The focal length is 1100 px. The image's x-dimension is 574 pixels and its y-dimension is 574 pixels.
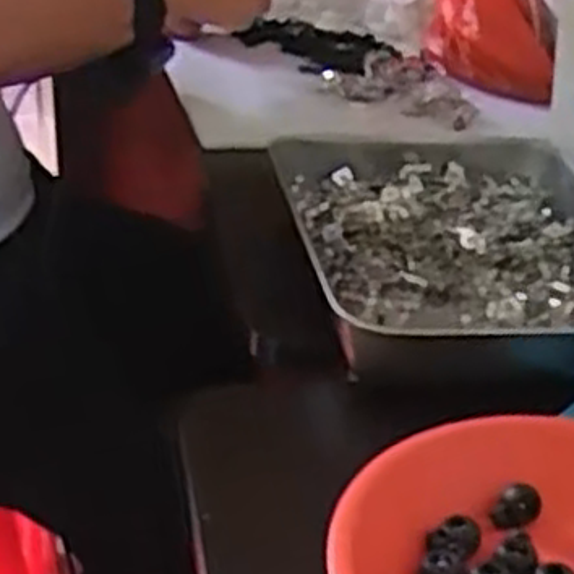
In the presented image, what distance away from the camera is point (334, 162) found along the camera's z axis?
2.365ft

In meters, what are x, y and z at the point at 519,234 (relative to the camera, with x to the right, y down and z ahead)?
(0.145, -0.033, 0.679)

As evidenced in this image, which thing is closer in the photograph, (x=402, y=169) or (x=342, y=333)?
(x=342, y=333)

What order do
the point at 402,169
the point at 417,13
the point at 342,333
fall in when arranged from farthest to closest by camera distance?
1. the point at 417,13
2. the point at 402,169
3. the point at 342,333

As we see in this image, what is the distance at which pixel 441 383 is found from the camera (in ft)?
1.736

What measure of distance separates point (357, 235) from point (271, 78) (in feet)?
1.010

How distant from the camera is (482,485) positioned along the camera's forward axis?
0.457m

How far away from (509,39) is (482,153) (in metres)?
0.287

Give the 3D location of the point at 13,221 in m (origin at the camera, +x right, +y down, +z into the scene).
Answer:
(-0.219, -0.051, 0.915)

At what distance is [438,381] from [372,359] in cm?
3.5

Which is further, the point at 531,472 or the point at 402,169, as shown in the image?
the point at 402,169

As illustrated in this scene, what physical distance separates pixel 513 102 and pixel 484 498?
500mm

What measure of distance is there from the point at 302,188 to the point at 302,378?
209 millimetres

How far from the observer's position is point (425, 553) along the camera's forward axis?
426 mm

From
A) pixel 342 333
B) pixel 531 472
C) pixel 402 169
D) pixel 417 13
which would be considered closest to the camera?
pixel 531 472

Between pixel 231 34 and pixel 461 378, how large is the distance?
0.530 meters

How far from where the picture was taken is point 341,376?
536 mm

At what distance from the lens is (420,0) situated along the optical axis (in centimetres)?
100.4

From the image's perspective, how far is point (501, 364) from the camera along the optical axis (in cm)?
52.3

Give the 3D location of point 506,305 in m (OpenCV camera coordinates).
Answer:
(0.124, 0.010, 0.613)

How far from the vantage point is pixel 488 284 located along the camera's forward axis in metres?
0.630

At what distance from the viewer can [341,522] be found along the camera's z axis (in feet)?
1.359
